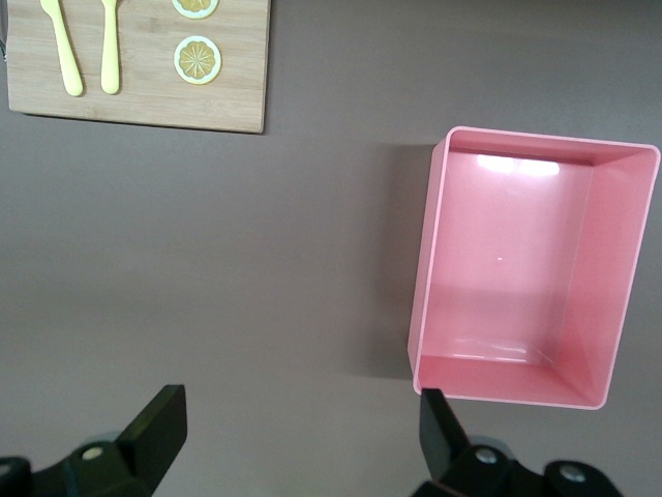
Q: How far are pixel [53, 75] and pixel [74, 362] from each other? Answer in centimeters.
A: 40 cm
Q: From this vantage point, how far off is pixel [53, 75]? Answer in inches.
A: 20 in
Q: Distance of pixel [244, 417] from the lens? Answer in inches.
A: 24 in
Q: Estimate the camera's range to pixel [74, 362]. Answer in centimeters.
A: 59 cm
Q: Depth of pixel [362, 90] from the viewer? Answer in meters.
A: 0.52 m
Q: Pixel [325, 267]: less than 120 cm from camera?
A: yes
